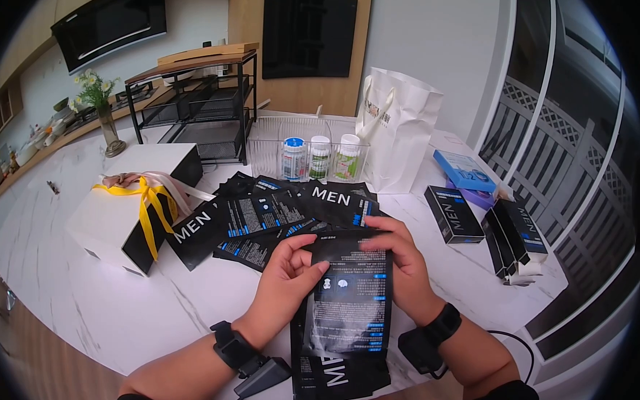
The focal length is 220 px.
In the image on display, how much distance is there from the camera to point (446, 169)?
22.59 inches

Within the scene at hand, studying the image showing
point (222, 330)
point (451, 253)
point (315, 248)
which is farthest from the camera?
point (451, 253)

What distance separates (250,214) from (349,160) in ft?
0.774

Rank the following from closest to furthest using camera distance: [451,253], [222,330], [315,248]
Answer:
[222,330] < [315,248] < [451,253]

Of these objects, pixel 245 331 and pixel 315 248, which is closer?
pixel 245 331

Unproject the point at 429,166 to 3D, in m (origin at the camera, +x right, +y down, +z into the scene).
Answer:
(0.344, -0.105, 0.637)

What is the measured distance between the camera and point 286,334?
25.4 cm

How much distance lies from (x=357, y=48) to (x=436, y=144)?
3.159ft

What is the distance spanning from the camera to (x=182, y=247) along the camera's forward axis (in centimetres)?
32.7

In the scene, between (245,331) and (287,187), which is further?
(287,187)

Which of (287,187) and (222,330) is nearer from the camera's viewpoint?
(222,330)

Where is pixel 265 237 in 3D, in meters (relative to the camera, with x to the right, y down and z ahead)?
(-0.091, 0.062, 0.364)

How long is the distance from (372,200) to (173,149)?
1.484ft

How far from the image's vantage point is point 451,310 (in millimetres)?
225

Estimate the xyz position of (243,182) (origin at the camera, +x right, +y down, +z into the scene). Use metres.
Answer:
(-0.161, -0.037, 0.452)

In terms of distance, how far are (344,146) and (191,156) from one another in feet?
1.119

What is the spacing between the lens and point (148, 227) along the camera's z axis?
0.266 m

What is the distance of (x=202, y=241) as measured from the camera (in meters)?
0.343

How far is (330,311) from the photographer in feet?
0.764

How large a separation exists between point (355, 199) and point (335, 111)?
126.9 cm

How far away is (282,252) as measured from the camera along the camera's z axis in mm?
259

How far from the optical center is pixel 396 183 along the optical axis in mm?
492

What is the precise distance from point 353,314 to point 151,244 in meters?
0.308
